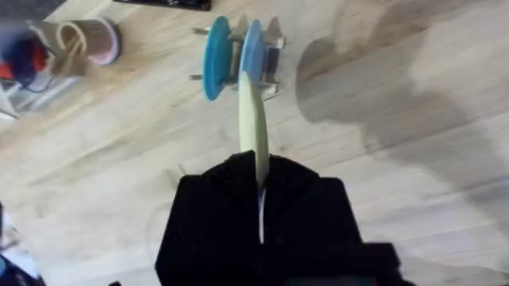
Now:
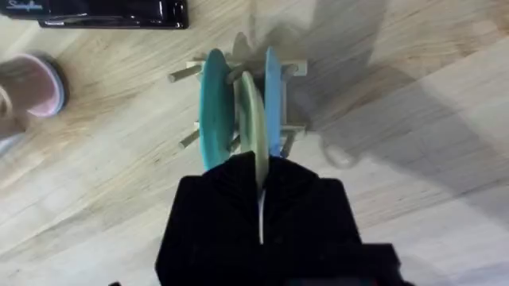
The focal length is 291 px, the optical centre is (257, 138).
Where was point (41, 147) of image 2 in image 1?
[93, 89]
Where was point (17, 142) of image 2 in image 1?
[77, 83]
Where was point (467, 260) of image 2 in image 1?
[387, 201]
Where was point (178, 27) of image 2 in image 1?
[204, 8]
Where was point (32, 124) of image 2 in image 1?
[90, 70]
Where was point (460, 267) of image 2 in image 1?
[383, 206]
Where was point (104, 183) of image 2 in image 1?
[134, 121]
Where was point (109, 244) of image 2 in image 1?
[128, 172]
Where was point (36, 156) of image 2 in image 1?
[88, 96]
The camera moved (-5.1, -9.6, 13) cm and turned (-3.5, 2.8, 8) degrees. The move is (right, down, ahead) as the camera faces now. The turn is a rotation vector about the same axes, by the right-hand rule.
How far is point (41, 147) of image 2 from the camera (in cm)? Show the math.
In image 1: (93, 89)
Lens distortion: small
Corrected for the turn = (93, 89) rotated by (3.5, -2.8, -8) degrees = (65, 94)
Shift in y = 94 - 147 = -53 px
Pixels from centre = 94 - 138 = -44 px
Depth = (focal length · move down - pixels from centre · move ahead) / shift = (291 · (-9.6) - (-44) · 13) / (-53) = (-2793.6 - (-572)) / (-53) = -2221.6 / (-53) = 41.9 cm
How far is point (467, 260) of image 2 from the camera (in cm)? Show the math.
In image 1: (387, 201)
Lens distortion: small
Corrected for the turn = (387, 201) rotated by (3.5, -2.8, -8) degrees = (375, 164)
Shift in y = 164 - 260 = -96 px
Pixels from centre = 164 - 138 = 26 px
Depth = (focal length · move down - pixels from centre · move ahead) / shift = (291 · (-9.6) - 26 · 13) / (-96) = (-2793.6 - 338) / (-96) = -3131.6 / (-96) = 32.6 cm
